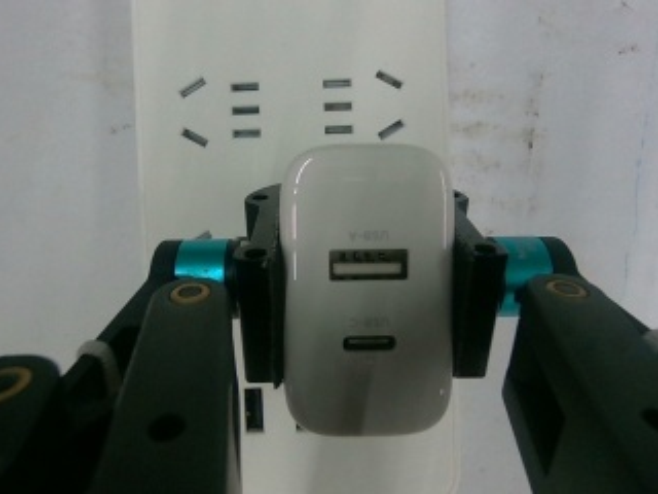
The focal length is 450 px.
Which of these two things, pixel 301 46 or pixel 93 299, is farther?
pixel 93 299

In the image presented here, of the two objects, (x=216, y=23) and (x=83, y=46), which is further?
(x=83, y=46)

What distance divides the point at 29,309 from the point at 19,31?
95 mm

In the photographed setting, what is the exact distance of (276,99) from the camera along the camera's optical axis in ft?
0.399

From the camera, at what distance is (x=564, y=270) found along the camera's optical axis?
0.090 meters

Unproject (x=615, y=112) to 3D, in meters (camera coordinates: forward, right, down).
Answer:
(0.154, 0.098, -0.046)

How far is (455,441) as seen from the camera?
4.97 inches

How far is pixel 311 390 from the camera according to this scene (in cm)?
9.2

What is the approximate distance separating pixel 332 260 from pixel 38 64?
5.22 inches

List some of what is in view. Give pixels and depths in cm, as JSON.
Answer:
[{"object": "long white plastic power strip", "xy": [293, 62], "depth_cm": 12.1}, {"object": "glossy white plastic charger block", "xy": [369, 295], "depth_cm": 9.0}]

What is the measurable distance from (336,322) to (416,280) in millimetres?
18

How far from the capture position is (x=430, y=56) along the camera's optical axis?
0.122m

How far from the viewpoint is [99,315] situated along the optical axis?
0.151m

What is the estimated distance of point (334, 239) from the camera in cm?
8.9

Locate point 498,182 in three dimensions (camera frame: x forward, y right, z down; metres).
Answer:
(0.154, 0.058, -0.022)

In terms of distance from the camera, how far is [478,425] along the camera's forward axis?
155 millimetres

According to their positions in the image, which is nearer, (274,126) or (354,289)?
(354,289)

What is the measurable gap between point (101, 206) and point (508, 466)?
166 millimetres
